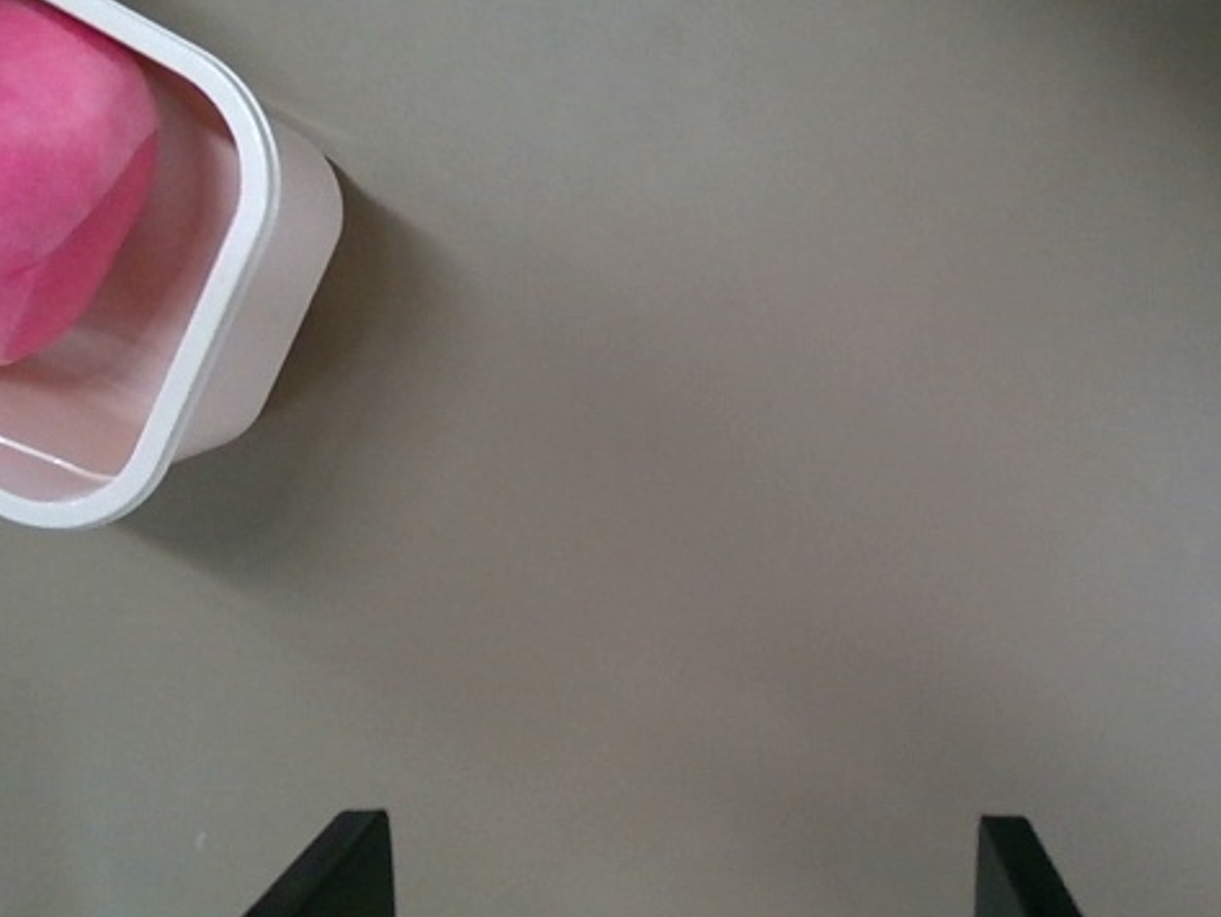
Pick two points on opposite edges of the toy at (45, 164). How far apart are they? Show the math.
Physical span ~ 16.8 cm
Opposite edges: (45, 6), (45, 346)
Span in pixels = 346 - 6 = 340 px
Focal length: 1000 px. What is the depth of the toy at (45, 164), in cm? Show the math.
Distance = focal length * physical span / span in pixels = 1000 * 16.8 / 340 = 49.4 cm
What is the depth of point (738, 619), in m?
0.61
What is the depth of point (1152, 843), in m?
0.62
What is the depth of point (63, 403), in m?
0.56
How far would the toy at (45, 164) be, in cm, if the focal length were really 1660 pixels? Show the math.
Distance = focal length * physical span / span in pixels = 1660 * 16.8 / 340 = 82.0 cm
